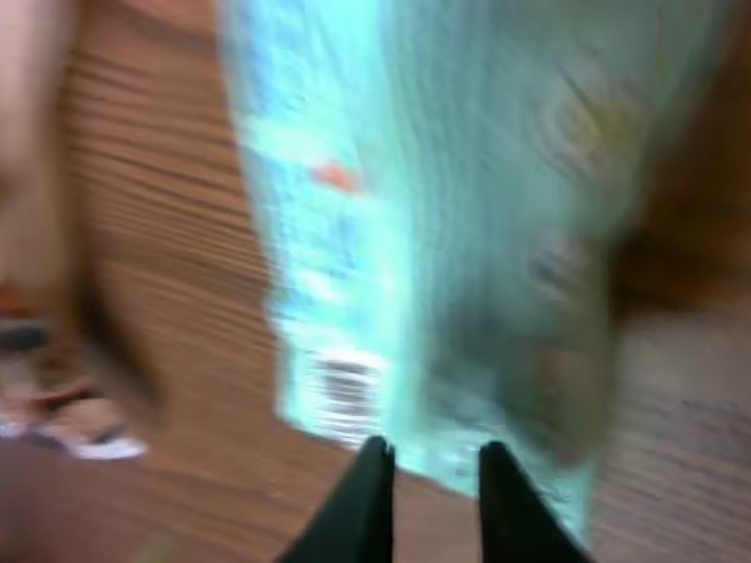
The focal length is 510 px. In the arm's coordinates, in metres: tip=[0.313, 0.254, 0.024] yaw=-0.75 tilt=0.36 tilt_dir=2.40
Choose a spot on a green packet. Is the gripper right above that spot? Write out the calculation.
Green packet: pixel (452, 124)
Spot straight below the gripper: (495, 377)
Offset right in the image ~ -0.011 m
Offset up in the image ~ 0.058 m
Image right, in the arm's axes = (cos(yaw), sin(yaw)) = (cos(-0.75), sin(-0.75)) = (0.732, -0.682)
Image up, in the arm's axes = (-sin(yaw), cos(yaw)) = (0.682, 0.732)
Move = offset right * image right + offset up * image up = -0.011 * (0.732, -0.682) + 0.058 * (0.682, 0.732) = (0.032, 0.050) m
Goal = tip + move = (0.313, 0.254) + (0.032, 0.050) = (0.345, 0.304) m
Distance to move = sqrt(0.032**2 + 0.050**2) = 0.059 m
Lined up (within 0.02 m)? 0.059 >= 0.02, so no
